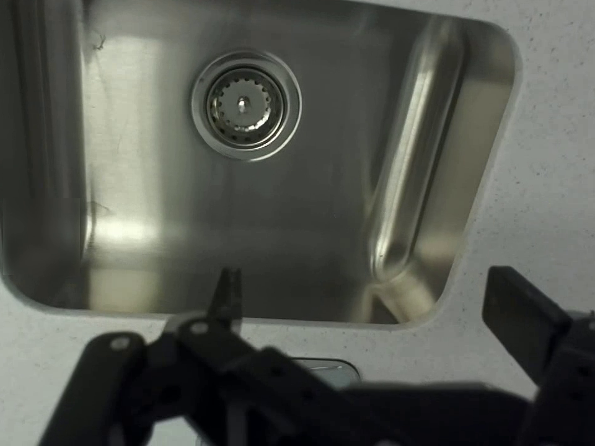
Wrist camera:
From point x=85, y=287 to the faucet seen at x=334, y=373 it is 262 mm.
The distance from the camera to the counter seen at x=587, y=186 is 393 mm.
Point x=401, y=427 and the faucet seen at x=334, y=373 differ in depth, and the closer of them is point x=401, y=427.
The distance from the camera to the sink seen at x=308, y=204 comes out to 536 mm.
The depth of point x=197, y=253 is 531 mm.
